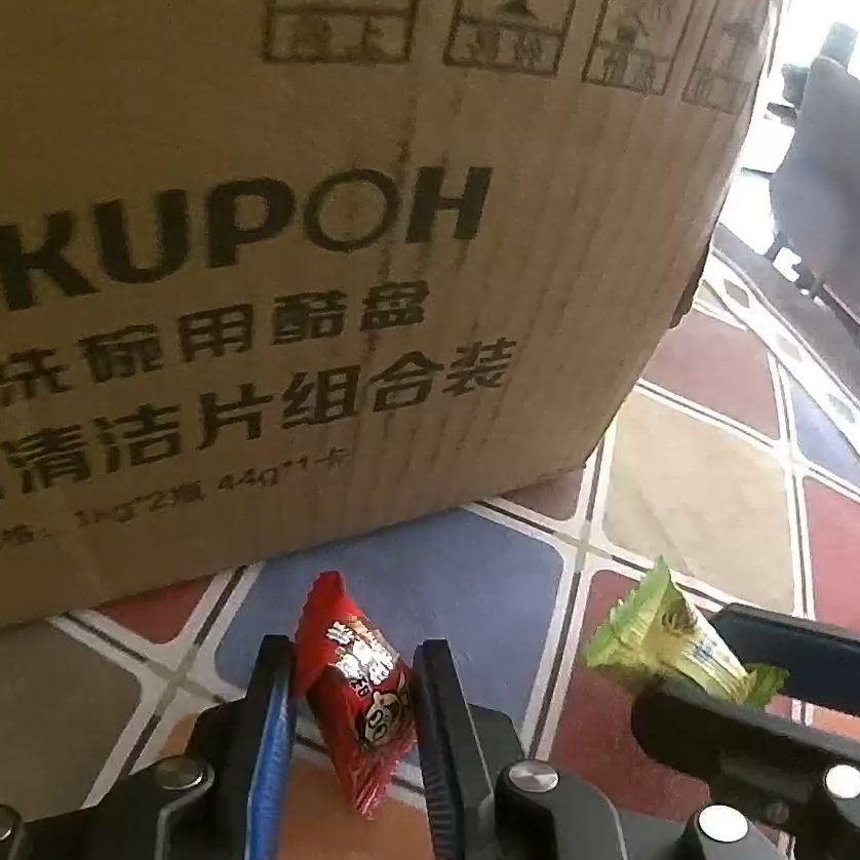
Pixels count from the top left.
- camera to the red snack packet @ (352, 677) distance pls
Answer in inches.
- Roughly 4.3 in from the viewpoint.
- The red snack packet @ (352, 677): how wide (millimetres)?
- I'd say 19 mm.
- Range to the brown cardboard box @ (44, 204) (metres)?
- The camera is 0.058 m from the brown cardboard box @ (44, 204).
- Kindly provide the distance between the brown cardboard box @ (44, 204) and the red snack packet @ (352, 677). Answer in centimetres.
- About 8.9 cm.
